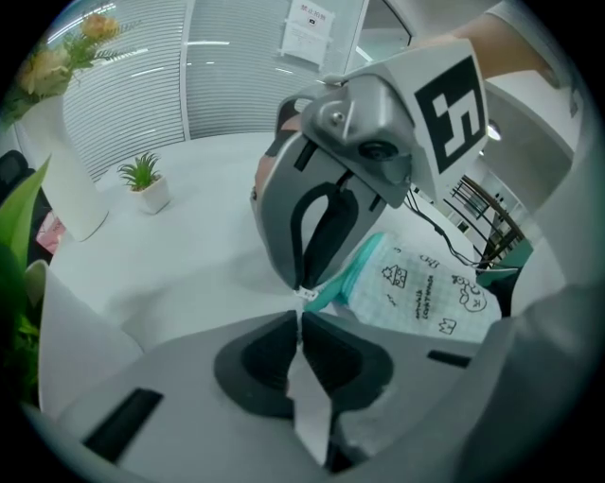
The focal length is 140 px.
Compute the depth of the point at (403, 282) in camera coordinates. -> 0.133 m
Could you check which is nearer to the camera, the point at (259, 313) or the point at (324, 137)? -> The point at (324, 137)
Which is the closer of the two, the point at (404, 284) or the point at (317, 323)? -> The point at (317, 323)
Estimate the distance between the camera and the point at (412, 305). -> 0.115 m
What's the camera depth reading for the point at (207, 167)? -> 0.277 m
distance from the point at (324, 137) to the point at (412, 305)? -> 0.164 m
